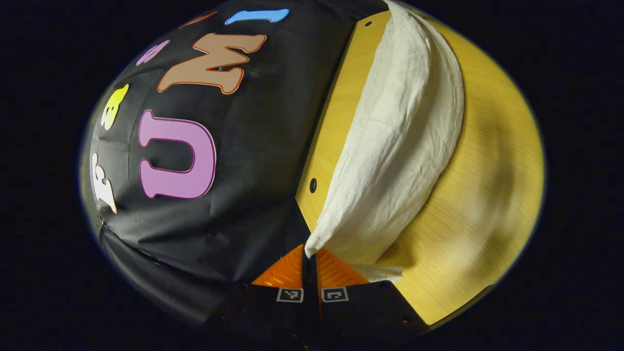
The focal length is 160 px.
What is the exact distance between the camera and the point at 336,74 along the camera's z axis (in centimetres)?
48.3

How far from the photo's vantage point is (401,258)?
185 mm

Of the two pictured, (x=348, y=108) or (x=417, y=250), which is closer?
(x=417, y=250)

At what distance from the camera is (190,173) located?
376 mm

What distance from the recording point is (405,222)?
0.546 feet

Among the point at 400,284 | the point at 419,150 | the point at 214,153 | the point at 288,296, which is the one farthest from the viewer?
the point at 214,153

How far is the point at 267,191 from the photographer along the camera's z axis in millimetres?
549

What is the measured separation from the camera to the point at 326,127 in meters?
0.507

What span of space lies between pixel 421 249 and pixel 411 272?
0.152 ft

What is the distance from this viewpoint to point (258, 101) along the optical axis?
0.397m

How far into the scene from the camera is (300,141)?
0.540 metres

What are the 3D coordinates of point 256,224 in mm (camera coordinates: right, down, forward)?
(-212, 200, 556)

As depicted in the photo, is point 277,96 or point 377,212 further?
point 277,96

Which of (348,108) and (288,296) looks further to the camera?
(348,108)

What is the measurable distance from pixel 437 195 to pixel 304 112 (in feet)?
1.581

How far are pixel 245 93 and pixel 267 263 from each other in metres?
0.758

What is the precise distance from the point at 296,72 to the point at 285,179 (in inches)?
17.27

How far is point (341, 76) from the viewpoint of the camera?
44.8 centimetres

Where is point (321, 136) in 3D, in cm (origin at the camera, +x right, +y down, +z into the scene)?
(3.5, -17.3, 53.5)

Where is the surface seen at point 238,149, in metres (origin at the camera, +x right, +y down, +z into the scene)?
(-0.221, -0.102, 0.430)

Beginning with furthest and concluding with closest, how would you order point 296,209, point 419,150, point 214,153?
point 296,209 → point 214,153 → point 419,150

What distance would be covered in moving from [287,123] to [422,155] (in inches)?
17.33

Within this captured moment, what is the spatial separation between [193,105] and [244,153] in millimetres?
247
